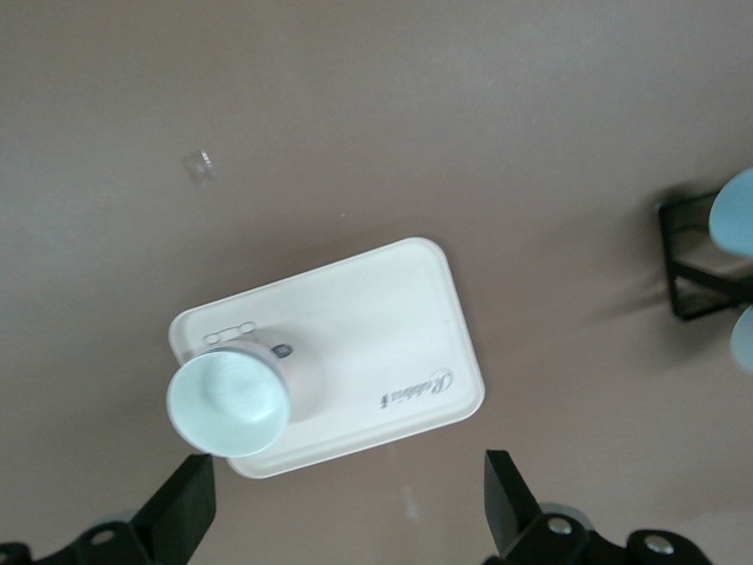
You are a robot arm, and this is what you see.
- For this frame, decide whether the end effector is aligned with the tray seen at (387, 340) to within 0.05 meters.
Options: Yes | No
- Yes
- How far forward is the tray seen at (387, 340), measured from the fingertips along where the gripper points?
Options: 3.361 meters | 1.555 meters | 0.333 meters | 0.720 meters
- 0.333 meters
